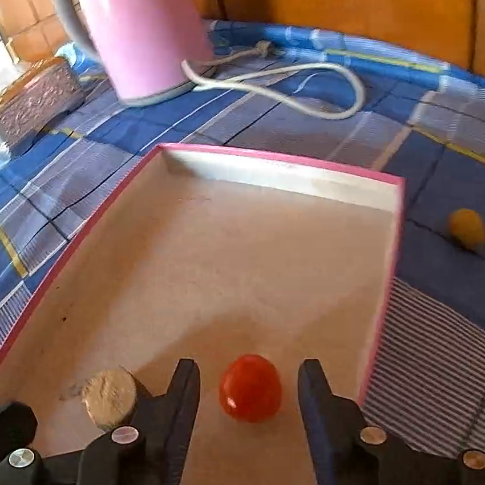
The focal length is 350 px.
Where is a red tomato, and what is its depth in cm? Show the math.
Location: (250, 382)
Edges: (219, 388), (281, 388)
Size in the image = 281 − 219 = 62 px
Physical size ≈ 2.8 cm
Distance = focal length × physical size / size in the image = 350 × 2.8 / 62 = 15.8 cm
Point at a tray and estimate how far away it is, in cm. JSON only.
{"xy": [219, 254], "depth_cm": 22.2}
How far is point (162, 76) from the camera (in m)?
0.369
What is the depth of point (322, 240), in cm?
21.5
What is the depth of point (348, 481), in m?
0.065
